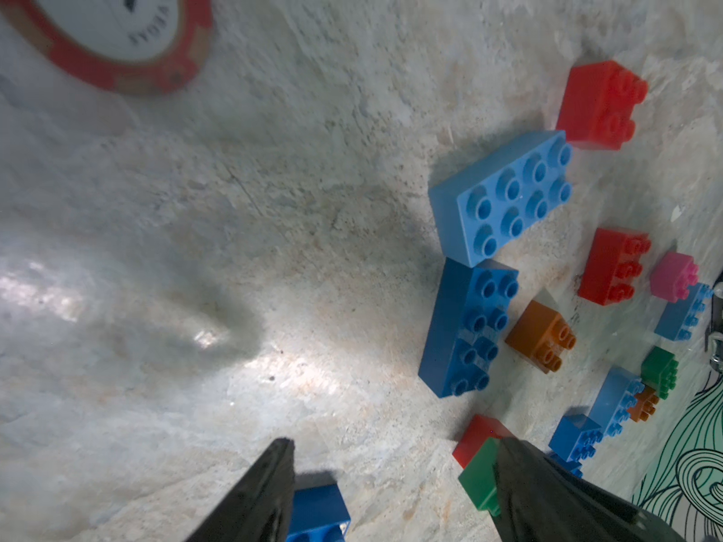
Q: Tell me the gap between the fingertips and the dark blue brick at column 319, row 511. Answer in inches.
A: Approximately 3.2 inches.
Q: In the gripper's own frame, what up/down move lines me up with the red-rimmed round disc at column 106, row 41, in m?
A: Up: 0.102 metres.
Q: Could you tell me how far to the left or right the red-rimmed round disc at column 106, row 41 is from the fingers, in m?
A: Left: 0.065 metres.
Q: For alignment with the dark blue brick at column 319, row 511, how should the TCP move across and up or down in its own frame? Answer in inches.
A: Left: 1.4 inches; down: 2.7 inches.
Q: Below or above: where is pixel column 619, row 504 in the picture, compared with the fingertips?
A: Below.
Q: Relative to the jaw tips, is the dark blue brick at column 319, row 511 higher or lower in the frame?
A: Lower.
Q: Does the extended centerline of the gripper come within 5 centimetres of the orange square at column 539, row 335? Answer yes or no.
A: No.
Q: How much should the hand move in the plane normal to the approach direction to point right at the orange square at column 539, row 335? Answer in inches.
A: Right: 3.5 inches; down: 1.0 inches.
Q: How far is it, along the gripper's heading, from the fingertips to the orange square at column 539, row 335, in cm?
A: Approximately 8.9 centimetres.
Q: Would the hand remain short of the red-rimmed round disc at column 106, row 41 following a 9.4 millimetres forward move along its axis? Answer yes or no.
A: Yes.
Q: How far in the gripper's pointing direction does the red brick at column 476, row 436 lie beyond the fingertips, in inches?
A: Approximately 2.9 inches.
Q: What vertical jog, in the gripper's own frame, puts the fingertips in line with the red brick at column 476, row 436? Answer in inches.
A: Down: 3.7 inches.
